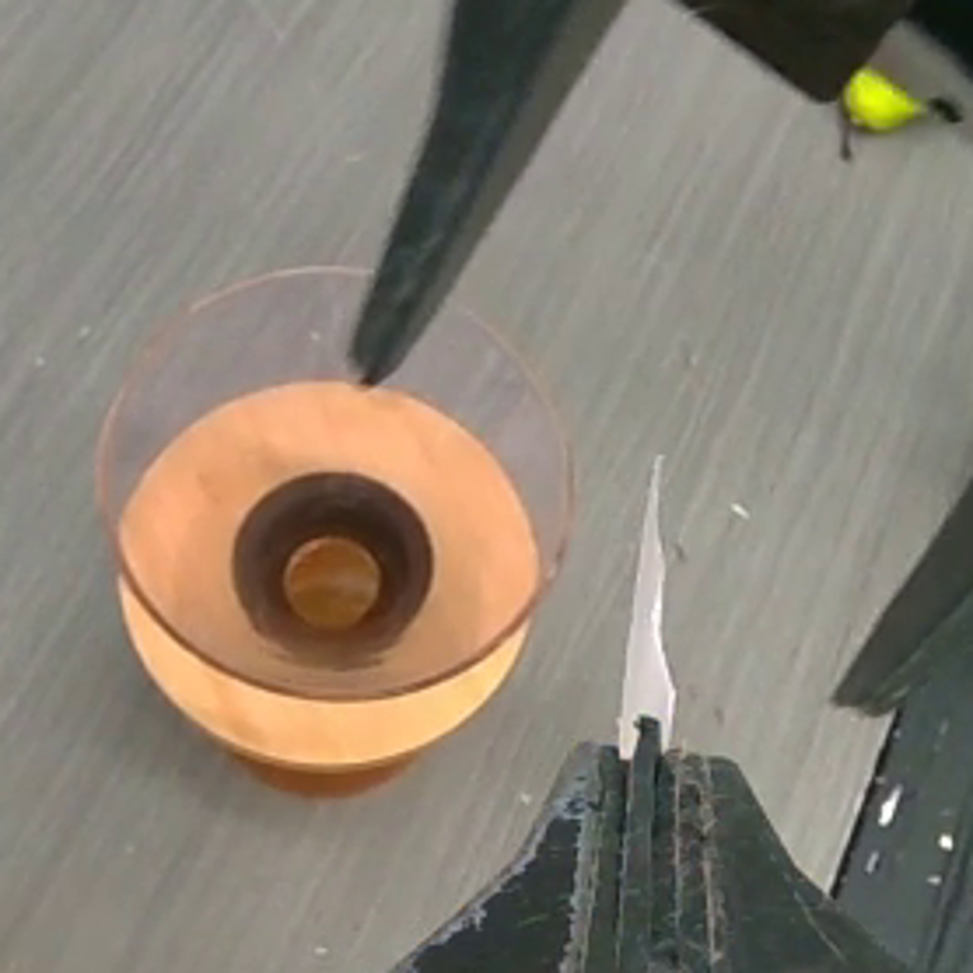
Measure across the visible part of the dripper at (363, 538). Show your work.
Physical size: about 13.2 cm
Edges: (110, 418), (527, 617)
Size in pixels = sqrt((527 - 110)^2 + (617 - 418)^2) = 462 px
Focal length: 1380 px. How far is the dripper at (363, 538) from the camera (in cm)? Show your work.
Distance from the camera = focal length * physical size / size in pixels = 1380 * 13.2 / 462 = 39.4 cm
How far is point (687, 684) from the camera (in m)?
0.573
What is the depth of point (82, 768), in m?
0.502
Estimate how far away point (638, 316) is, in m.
0.624
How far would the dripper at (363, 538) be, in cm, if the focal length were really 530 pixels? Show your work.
Distance from the camera = focal length * physical size / size in pixels = 530 * 13.2 / 462 = 15.1 cm
